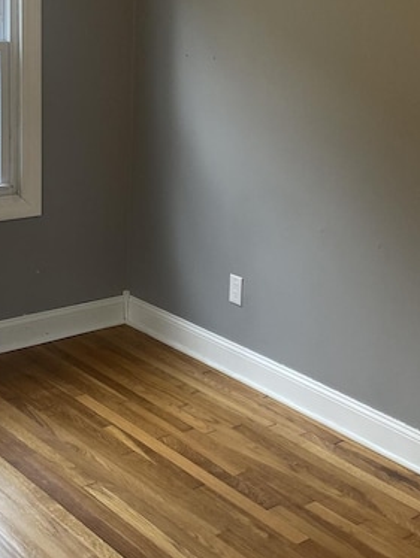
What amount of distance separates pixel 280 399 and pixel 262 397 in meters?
0.08

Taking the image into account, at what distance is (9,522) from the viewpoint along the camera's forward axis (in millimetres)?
2891

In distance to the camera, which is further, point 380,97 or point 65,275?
point 65,275

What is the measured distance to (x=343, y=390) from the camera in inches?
139

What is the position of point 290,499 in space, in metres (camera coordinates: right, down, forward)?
(0.27, 0.72, 3.09)

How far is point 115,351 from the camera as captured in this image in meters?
4.24

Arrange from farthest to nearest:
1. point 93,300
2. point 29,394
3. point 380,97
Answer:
point 93,300, point 29,394, point 380,97

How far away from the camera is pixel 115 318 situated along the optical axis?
455cm

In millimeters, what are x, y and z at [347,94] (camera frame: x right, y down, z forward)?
(503, -674, 3259)

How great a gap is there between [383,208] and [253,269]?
0.77 m

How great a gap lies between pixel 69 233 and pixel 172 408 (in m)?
1.04

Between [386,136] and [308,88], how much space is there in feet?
1.36

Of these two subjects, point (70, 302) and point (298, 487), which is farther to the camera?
point (70, 302)

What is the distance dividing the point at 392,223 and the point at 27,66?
1735 millimetres

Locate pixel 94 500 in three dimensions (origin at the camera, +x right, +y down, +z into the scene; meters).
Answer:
(-0.37, 0.71, 3.03)

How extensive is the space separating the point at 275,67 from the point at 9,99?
120 centimetres

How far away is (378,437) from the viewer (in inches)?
135

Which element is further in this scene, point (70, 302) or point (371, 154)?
point (70, 302)

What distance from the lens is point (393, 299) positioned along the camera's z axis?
3268mm

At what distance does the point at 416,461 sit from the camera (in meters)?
3.31

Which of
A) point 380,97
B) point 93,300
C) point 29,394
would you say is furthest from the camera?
point 93,300

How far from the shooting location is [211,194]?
3969 millimetres

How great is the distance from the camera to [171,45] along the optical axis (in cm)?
402
